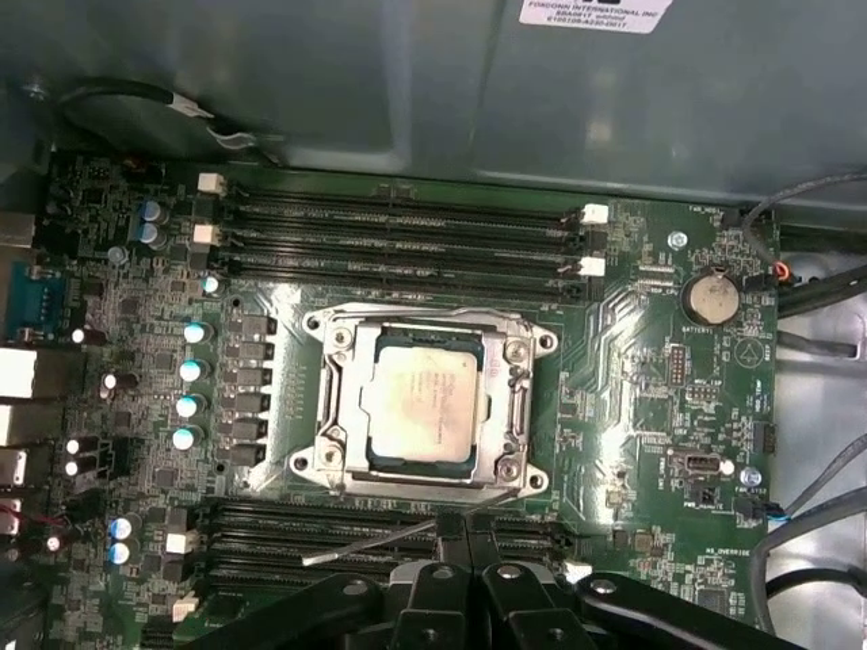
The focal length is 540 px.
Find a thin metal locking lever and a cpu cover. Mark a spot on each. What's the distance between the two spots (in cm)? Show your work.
Thin metal locking lever: pixel (367, 543), depth ≈ 20.9 cm
Cpu cover: pixel (431, 327), depth ≈ 21.2 cm
Difference across the image ≈ 8.8 cm
Depth difference = 21.2 − 20.9 = 0.3 cm
Straight-line distance = √(difference across the image² + depth difference²) = √(8.8² + 0.3²) = 8.8 cm
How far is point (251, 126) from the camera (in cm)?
19.6
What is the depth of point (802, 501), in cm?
18.3
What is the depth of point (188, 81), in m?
0.165
